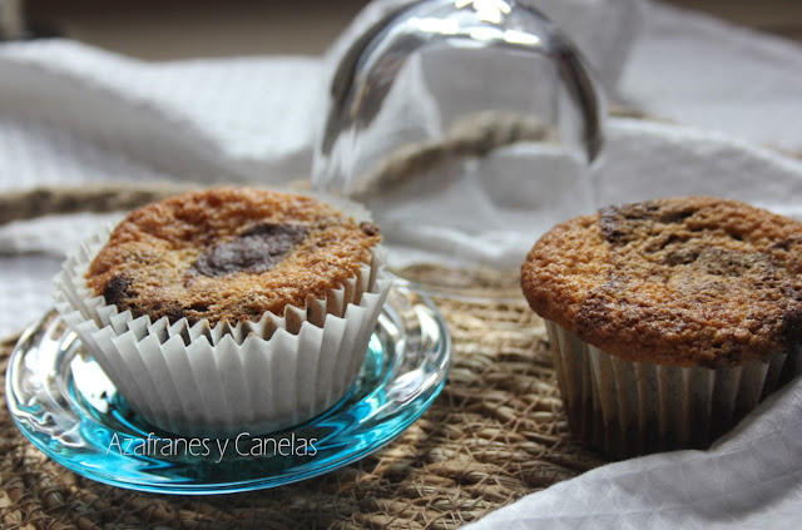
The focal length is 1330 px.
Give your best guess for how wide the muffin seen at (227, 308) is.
3 inches

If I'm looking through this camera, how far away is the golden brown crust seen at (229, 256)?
11 inches

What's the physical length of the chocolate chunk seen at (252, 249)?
1 inch

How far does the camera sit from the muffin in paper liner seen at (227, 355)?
10 inches

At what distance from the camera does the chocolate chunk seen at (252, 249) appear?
11 inches

